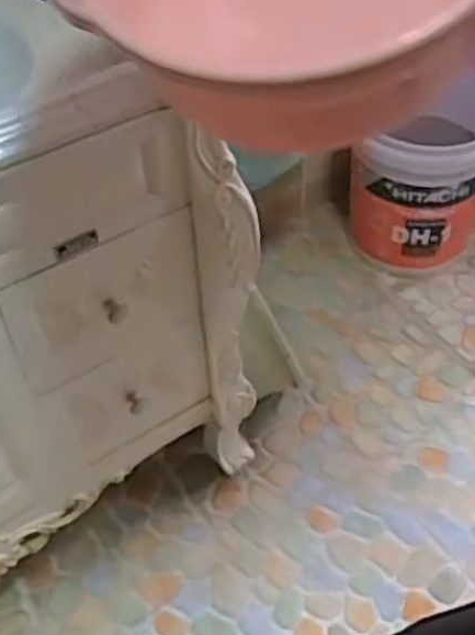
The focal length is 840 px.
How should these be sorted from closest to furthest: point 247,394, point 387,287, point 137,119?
point 137,119 < point 247,394 < point 387,287

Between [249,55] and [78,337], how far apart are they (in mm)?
431

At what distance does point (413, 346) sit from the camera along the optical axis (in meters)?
1.689

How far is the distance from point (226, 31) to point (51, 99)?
8.00 inches

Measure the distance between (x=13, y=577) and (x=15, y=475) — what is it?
33.4cm

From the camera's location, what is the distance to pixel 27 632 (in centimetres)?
133.0

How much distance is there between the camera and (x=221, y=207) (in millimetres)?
1005

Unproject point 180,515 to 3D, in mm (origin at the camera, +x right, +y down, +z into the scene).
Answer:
(-95, 337, 1454)

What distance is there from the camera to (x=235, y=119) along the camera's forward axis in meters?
0.578

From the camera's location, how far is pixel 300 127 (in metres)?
0.581

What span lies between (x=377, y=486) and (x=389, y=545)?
11.3 centimetres

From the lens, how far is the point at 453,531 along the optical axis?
141.1cm

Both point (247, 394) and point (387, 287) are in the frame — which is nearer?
point (247, 394)

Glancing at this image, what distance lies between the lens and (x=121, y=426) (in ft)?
3.968

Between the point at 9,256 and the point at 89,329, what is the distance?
173mm

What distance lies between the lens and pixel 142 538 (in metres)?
1.412

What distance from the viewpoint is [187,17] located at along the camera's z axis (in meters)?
0.755

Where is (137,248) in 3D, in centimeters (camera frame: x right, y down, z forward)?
(-11.7, -8.3, 100.2)

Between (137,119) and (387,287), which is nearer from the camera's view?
(137,119)

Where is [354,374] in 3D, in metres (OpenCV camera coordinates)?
(0.232, 0.109, 1.632)

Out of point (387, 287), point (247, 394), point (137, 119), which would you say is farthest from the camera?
point (387, 287)

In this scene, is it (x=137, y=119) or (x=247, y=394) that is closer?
(x=137, y=119)

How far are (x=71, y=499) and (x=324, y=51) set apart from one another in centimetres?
77.8
